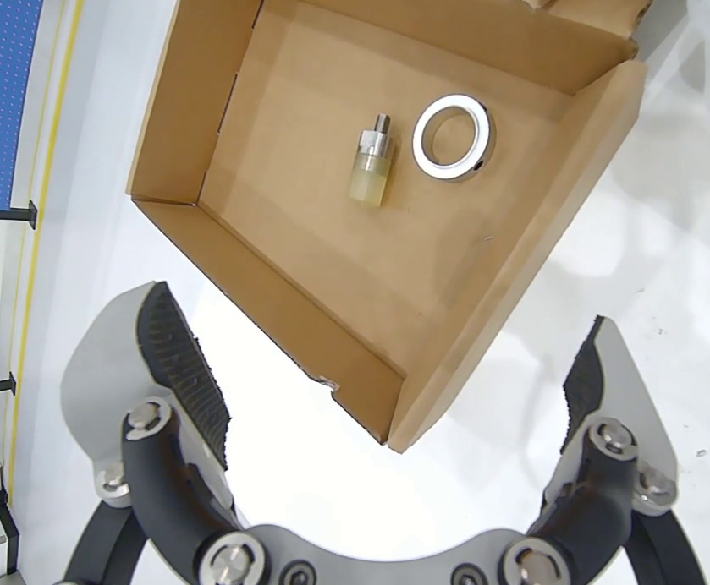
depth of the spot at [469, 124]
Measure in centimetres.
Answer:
about 24.7 cm
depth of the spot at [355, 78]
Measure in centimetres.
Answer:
about 29.1 cm
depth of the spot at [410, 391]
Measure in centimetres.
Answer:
about 23.8 cm
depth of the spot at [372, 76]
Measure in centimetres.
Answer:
about 28.3 cm
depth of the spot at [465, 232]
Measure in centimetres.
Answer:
about 25.4 cm
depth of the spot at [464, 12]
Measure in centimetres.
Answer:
about 19.2 cm
